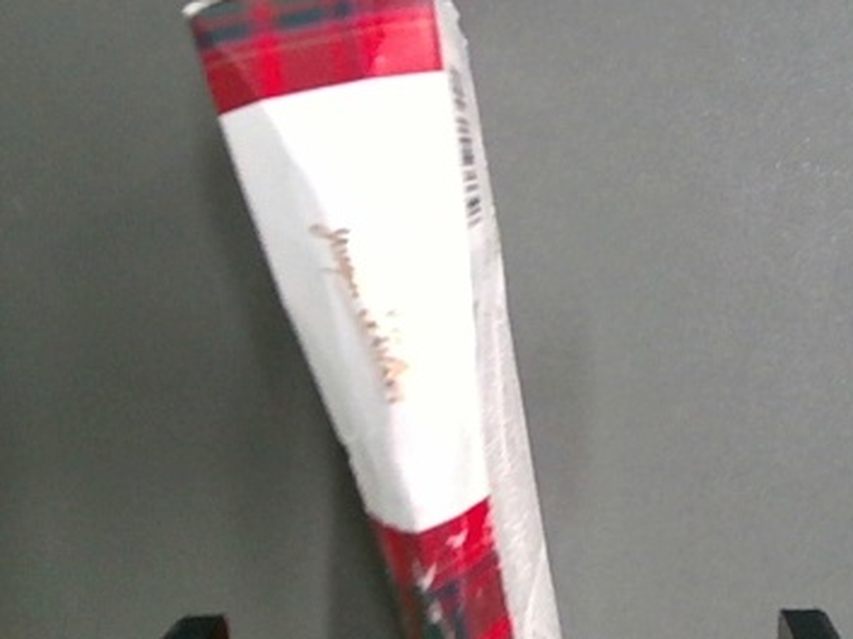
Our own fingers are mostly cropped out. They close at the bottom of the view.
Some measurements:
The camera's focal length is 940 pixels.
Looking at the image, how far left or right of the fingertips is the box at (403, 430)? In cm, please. left: 1.5
